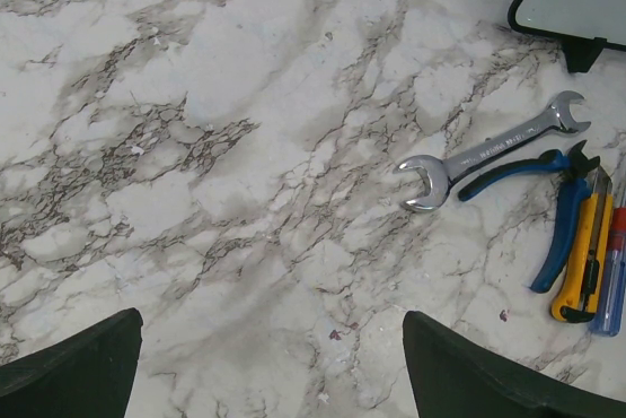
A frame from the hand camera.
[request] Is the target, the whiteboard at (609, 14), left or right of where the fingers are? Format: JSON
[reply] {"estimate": "right"}
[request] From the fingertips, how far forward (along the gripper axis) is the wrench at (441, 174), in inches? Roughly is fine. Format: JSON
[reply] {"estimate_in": 8}
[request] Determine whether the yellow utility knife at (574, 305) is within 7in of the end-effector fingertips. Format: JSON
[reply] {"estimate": false}
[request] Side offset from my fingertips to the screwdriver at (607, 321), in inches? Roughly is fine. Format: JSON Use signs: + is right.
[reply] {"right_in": 11}
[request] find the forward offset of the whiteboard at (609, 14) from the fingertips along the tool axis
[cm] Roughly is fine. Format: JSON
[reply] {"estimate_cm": 34}
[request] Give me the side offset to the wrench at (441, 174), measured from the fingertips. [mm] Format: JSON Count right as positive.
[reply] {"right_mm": 131}
